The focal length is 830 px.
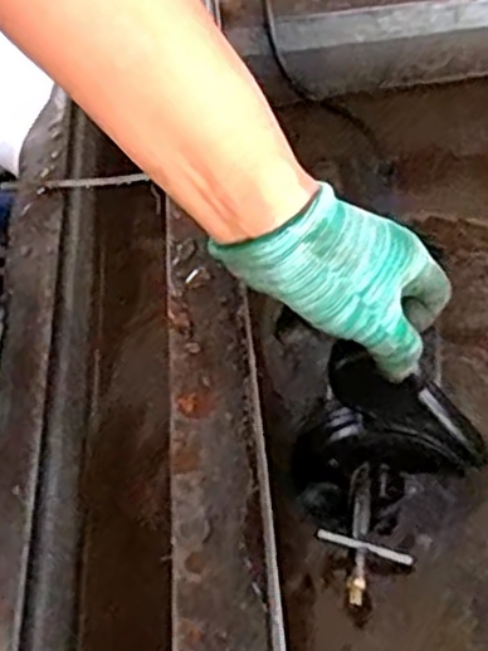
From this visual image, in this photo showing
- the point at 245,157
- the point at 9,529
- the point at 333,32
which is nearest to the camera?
the point at 245,157

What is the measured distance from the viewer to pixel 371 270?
0.42 metres

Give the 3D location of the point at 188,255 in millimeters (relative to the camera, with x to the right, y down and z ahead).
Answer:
(-35, -45, 523)

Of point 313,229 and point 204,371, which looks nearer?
point 313,229

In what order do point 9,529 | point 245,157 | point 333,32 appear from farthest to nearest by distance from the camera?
point 333,32, point 9,529, point 245,157

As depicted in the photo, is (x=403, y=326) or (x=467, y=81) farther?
(x=467, y=81)

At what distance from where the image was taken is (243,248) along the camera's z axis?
16.39 inches

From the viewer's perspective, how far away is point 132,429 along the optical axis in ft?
2.10

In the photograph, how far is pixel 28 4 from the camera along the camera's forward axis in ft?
1.16

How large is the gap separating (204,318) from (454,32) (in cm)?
35.7

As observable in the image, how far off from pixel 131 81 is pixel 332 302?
14.3 cm

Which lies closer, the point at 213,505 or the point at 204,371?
the point at 213,505

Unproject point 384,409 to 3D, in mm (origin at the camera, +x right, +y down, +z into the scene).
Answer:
(83, 48, 495)

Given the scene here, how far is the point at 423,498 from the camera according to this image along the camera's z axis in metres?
0.53

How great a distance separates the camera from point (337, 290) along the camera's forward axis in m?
0.41

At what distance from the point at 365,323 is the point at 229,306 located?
3.97 inches

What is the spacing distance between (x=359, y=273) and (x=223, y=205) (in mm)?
76

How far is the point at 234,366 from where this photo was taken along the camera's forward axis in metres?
0.47

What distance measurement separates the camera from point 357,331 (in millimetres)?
423

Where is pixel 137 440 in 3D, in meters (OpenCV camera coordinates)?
(-0.078, 0.083, 0.636)

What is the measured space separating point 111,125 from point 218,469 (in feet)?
0.60

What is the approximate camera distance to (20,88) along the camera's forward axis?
4.831ft

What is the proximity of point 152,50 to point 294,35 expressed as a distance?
326 mm
